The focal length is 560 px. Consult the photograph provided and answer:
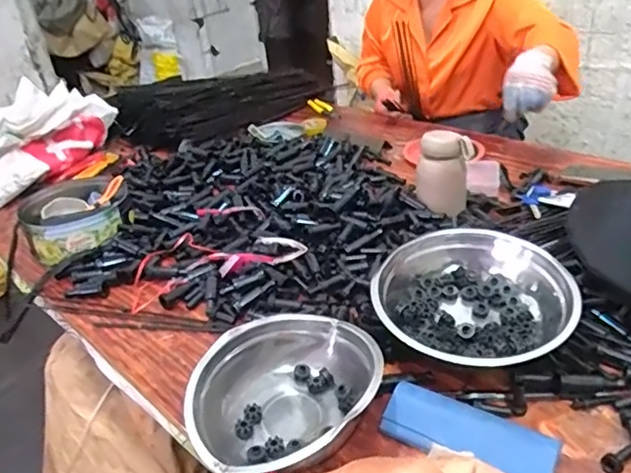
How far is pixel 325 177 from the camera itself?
41.06 inches

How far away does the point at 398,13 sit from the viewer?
4.943ft

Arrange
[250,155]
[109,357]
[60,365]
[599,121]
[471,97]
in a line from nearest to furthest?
[109,357], [60,365], [250,155], [471,97], [599,121]

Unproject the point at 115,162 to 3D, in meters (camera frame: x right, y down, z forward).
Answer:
(-0.459, -0.170, 1.274)

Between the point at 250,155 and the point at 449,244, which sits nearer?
the point at 449,244

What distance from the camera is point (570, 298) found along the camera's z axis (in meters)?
0.61

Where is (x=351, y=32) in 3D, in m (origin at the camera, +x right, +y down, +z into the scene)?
(0.163, -0.925, 2.539)

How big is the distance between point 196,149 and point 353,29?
1.53 m

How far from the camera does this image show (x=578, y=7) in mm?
1806

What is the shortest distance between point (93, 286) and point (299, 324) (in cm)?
37.9

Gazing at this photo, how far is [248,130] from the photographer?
1333mm

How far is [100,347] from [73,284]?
0.491ft

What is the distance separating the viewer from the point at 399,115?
1467mm

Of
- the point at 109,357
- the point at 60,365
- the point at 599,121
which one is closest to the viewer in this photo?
the point at 109,357

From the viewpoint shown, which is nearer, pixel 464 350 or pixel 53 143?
pixel 464 350

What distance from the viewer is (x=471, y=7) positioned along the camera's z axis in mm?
1362

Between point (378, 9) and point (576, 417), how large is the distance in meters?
1.26

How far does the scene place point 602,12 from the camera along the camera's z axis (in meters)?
1.75

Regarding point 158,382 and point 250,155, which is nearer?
point 158,382

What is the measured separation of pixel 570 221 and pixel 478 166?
0.39 meters

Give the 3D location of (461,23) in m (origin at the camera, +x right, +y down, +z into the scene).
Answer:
(0.361, -0.525, 1.386)

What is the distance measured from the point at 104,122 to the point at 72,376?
2.126 ft

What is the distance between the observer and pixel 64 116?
49.17 inches
